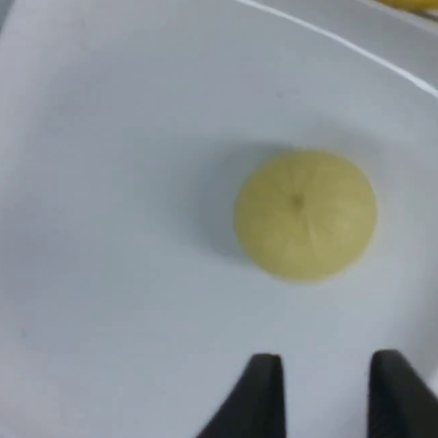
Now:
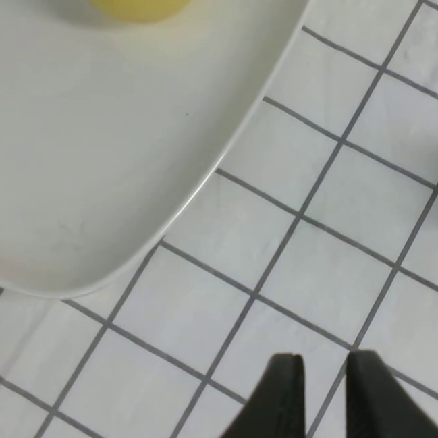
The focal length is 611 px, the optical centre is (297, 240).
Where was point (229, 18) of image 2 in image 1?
[401, 247]
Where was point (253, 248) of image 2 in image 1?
out of view
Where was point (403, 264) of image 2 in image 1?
out of view
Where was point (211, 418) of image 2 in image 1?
out of view
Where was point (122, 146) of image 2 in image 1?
[297, 400]
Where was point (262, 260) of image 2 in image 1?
out of view
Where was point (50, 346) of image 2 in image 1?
out of view
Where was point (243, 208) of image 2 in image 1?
out of view
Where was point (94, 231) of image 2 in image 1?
out of view
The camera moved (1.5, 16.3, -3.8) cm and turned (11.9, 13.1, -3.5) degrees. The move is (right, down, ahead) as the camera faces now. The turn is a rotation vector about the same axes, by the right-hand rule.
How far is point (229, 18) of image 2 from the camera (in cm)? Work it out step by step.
Match in image 1: (401, 247)
Lens distortion: small
With the camera's turn undone = (401, 247) rotated by (-11.9, -13.1, 3.5) degrees = (256, 378)
Shift in y = 378 - 18 = 360 px
Pixels from centre = 378 - 240 = 138 px
Depth = (focal length * move down - pixels from centre * move ahead) / shift = (611 * 16.3 - 138 * (-3.8)) / 360 = (9959.3 - (-524.4)) / 360 = 10483.7 / 360 = 29.1 cm
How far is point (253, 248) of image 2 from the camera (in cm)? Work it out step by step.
Match in image 1: out of view, so can't triangulate
Depth ~ 26.9 cm
